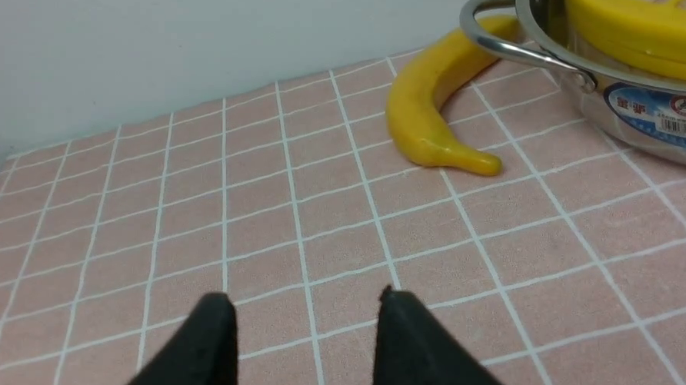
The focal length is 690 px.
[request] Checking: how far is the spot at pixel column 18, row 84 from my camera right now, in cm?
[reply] 56.4 cm
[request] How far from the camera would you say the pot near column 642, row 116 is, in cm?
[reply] 35.1 cm
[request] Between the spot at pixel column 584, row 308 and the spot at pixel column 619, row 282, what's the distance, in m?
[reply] 0.023 m
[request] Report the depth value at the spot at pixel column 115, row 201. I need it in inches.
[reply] 19.5 in
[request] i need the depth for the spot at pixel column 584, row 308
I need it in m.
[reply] 0.326 m
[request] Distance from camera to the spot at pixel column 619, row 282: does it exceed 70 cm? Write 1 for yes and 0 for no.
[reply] 0
